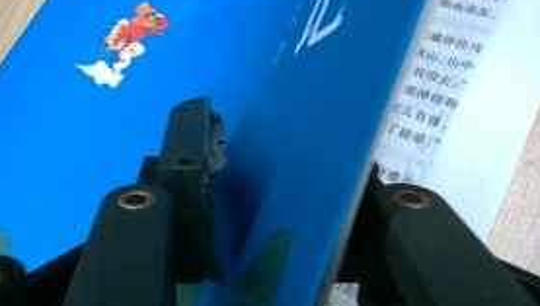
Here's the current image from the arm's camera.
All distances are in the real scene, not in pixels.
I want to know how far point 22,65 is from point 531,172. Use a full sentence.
A string stretched from point 22,65 to point 531,172 would measure 20.0 centimeters.
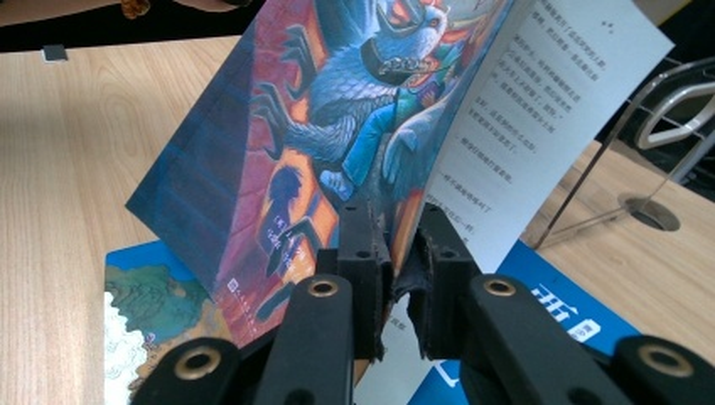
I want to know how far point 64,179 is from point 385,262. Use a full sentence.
A string stretched from point 64,179 to point 385,262 would measure 31.0 centimeters.
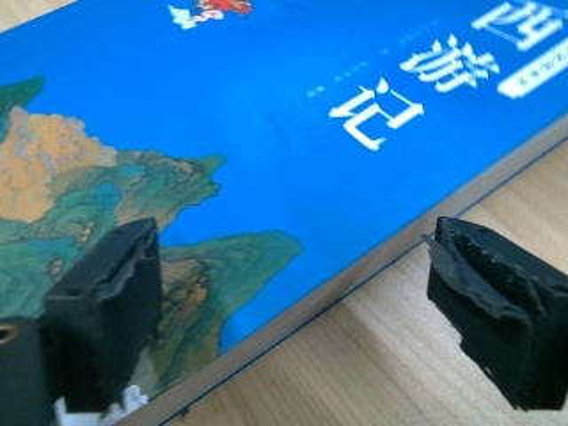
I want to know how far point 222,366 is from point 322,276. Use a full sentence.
A string stretched from point 222,366 to point 322,276 would measure 3.6 centimeters.
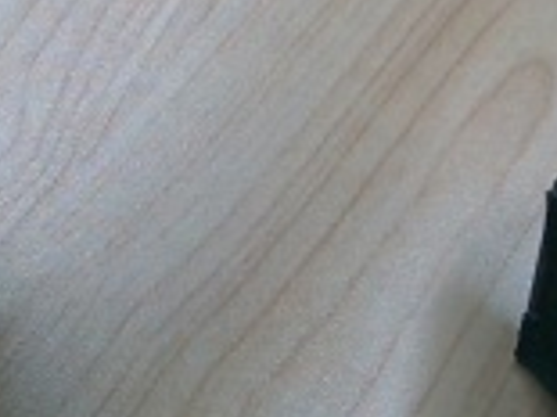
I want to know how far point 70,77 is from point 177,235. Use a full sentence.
A string stretched from point 70,77 to point 177,235 would measure 3.1 centimeters.
